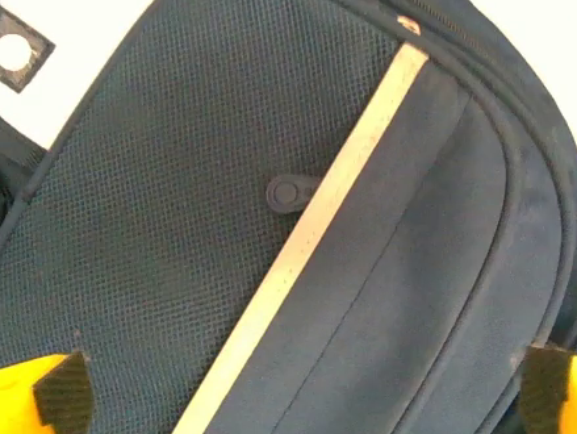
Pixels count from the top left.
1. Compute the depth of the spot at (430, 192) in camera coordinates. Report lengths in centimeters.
Roughly 18.6 centimeters from the viewpoint.
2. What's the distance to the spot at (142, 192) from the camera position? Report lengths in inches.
Roughly 7.6 inches from the viewpoint.
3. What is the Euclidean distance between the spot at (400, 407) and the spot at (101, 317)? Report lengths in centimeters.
Roughly 11.3 centimeters.
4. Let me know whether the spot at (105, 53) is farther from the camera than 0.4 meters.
No
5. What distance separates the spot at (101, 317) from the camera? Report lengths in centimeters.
Looks like 18.8 centimeters.
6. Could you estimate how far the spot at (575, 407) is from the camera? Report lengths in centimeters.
Around 7.7 centimeters.
